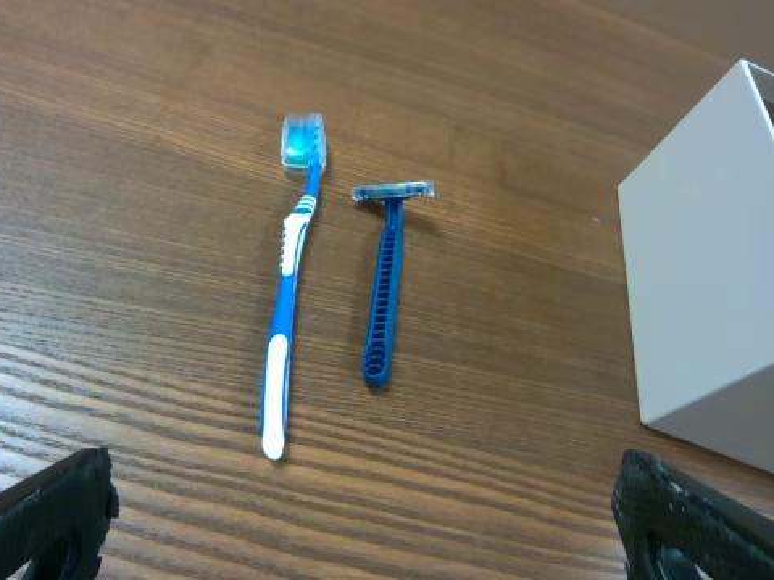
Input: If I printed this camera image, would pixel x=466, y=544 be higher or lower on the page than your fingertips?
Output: lower
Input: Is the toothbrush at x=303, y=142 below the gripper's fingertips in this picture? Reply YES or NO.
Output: NO
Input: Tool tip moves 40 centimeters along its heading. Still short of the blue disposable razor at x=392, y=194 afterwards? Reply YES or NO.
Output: NO
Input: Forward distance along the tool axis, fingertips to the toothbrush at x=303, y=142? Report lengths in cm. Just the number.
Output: 21.8
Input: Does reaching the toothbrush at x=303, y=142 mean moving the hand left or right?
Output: left
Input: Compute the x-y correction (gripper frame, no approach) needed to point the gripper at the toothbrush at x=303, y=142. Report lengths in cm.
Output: 3.4 to the left; 2.0 up
